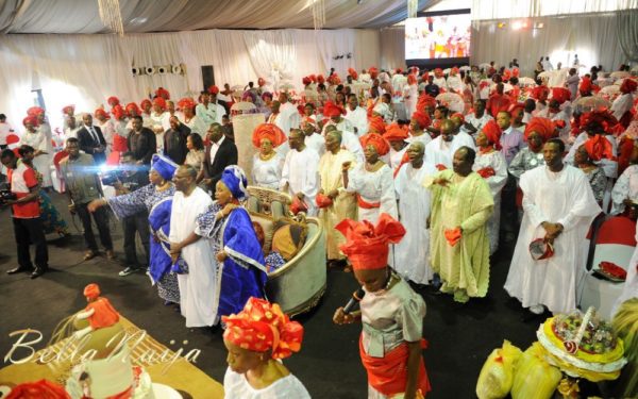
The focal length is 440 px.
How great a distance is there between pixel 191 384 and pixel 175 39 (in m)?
14.3

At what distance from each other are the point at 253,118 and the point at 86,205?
115 inches

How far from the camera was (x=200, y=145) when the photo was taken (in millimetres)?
6605

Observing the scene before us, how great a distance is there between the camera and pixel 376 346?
233 centimetres

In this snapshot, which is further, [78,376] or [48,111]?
[48,111]

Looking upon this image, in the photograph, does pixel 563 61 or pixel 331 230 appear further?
pixel 563 61

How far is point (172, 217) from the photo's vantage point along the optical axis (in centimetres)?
401

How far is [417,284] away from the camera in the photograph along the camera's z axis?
4887 mm

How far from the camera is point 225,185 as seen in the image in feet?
12.1

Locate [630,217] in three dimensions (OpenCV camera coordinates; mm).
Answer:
(3081, 179, 4340)

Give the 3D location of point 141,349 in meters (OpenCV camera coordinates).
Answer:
(-1.12, 0.95, 2.78)

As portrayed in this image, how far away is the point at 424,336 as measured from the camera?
3961mm

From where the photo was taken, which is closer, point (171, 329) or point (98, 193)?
point (171, 329)

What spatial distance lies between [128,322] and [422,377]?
196cm

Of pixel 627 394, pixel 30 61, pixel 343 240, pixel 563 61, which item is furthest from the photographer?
pixel 563 61

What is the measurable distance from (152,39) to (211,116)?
564cm

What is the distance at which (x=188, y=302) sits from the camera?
162 inches

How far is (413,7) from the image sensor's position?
1045 centimetres

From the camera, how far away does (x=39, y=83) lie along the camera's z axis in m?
11.3

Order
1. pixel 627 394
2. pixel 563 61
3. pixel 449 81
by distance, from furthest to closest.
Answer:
pixel 563 61, pixel 449 81, pixel 627 394

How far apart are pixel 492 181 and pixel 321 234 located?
2.16 meters

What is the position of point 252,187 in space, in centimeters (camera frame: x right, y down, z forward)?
(-77, -14, 510)

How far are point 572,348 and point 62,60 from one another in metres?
13.4
